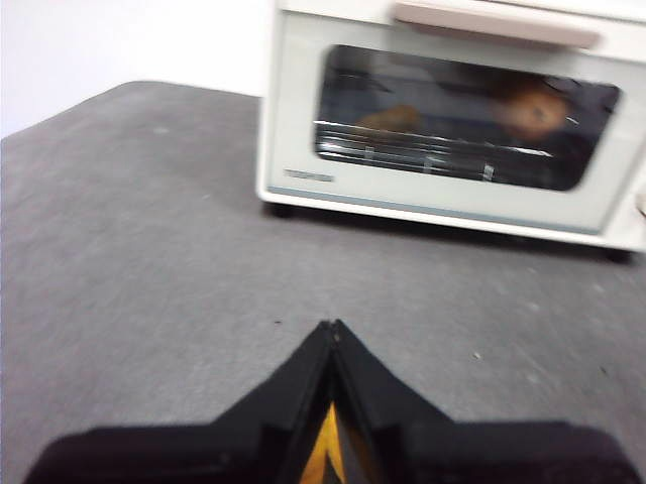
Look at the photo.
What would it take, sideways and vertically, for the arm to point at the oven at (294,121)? The move is 3.0 cm left and 3.4 cm up.
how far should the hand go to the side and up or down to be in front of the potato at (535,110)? Slide 15.2 cm right and 4.3 cm up.
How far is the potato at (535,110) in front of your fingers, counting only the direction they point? About 25.3 cm along the axis.
